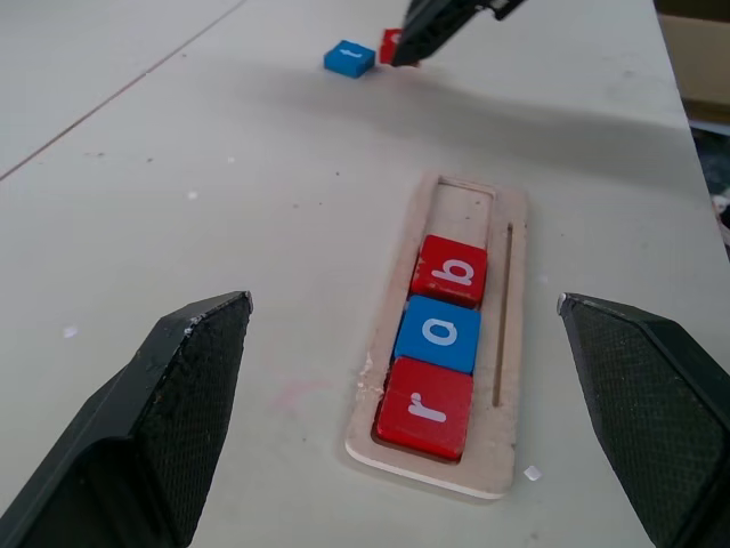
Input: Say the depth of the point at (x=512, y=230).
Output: roughly 8.9 inches
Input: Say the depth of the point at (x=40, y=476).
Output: roughly 2.1 inches
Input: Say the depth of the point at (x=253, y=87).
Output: roughly 11.9 inches
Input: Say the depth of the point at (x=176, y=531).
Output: roughly 2.6 inches
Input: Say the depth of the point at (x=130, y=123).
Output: roughly 10.4 inches
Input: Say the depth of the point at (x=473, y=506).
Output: roughly 5.7 inches
